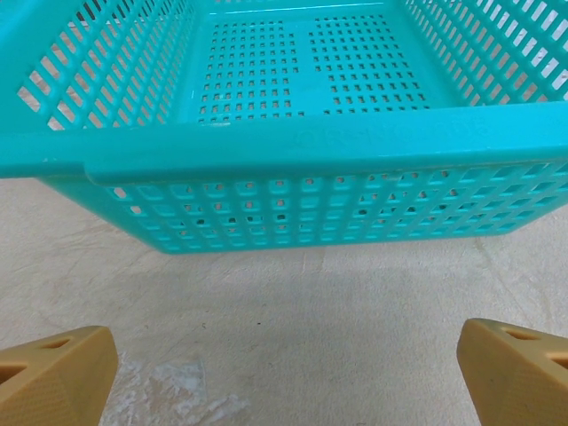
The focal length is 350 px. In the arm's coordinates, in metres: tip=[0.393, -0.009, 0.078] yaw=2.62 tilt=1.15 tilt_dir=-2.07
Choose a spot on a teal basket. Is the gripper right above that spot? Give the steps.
Teal basket: at (209, 124)
Where the gripper would land: (288, 391)
Error right in the picture ~ -0.016 m
Error up in the picture ~ 0.032 m
Picture right, in the arm's axes = (cos(yaw), sin(yaw)) = (cos(2.62), sin(2.62)) = (-0.867, 0.498)
Picture up, in the arm's axes = (-sin(yaw), cos(yaw)) = (-0.498, -0.867)
Move = error right * picture right + error up * picture up = -0.016 * (-0.867, 0.498) + 0.032 * (-0.498, -0.867) = (-0.002, -0.036) m
Goal = tip + move = (0.393, -0.009) + (-0.002, -0.036) = (0.391, -0.045) m
Length of the move = sqrt((-0.002)**2 + (-0.036)**2) = 0.036 m
Lined up (within 0.02 m)? 0.036 >= 0.02, so no
